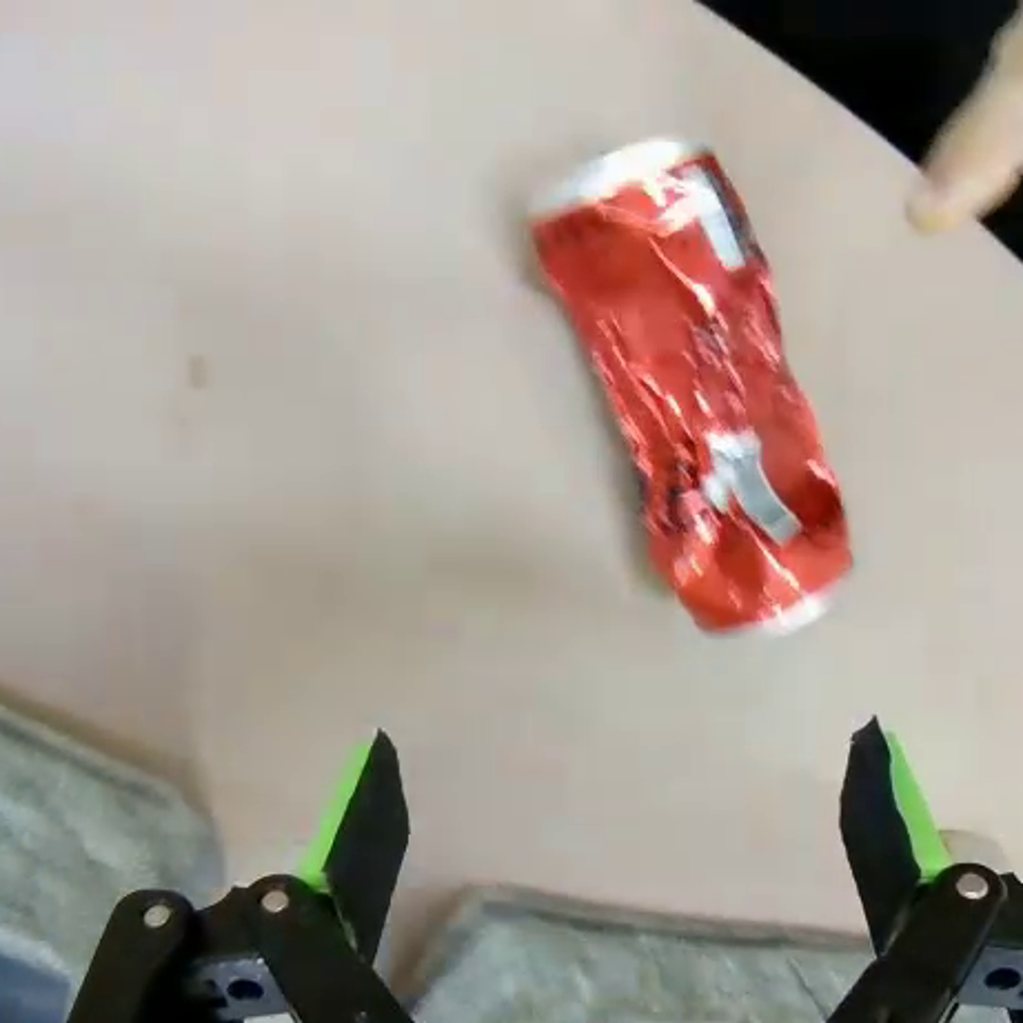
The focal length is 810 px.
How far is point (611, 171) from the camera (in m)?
0.176
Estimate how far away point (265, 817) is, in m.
0.216
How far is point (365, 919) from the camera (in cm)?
10.7
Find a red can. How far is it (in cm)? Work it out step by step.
Position in the image: (697, 389)
Edge pixels: (618, 422), (784, 359)
Span in the image = sqrt((784 - 618)**2 + (422 - 359)**2) = 178 px
Physical span ~ 4.8 cm
Distance from the camera = focal length * physical span / span in the image = 810 * 4.8 / 178 = 21.8 cm
